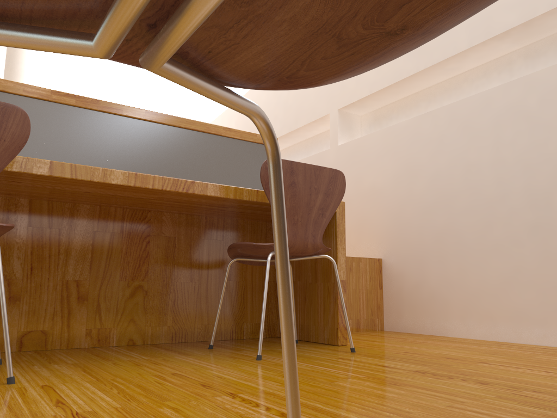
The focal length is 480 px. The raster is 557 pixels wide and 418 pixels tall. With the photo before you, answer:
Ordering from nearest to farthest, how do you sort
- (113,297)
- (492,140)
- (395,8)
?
(395,8)
(113,297)
(492,140)

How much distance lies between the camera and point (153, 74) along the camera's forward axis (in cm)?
649

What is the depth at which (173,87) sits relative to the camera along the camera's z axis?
6.55 meters

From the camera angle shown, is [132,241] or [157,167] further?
[157,167]

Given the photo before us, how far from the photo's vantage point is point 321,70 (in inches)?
12.1

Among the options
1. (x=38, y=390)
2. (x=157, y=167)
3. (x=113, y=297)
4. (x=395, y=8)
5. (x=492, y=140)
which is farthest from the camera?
(x=492, y=140)

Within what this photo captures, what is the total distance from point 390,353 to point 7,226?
131cm

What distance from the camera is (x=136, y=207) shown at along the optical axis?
6.50 ft

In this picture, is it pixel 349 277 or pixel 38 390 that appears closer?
pixel 38 390

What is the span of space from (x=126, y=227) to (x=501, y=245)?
169 centimetres

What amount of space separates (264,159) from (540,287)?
1407 mm

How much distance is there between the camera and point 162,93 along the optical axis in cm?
693

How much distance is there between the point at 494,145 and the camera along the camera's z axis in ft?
7.62

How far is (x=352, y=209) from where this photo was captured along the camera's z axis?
3.13 meters

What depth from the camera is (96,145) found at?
6.67 feet

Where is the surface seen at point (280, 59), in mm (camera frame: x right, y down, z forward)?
(1, -89, 288)

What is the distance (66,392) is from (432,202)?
206 cm

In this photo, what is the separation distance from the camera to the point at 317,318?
210cm

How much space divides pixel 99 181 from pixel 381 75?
2059mm

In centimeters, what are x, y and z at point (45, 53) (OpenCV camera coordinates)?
(-225, -150, 466)

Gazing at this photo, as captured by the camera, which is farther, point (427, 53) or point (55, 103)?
point (427, 53)

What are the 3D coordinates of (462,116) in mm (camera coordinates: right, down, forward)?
(950, -479, 2489)

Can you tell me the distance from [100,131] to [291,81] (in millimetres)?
1904
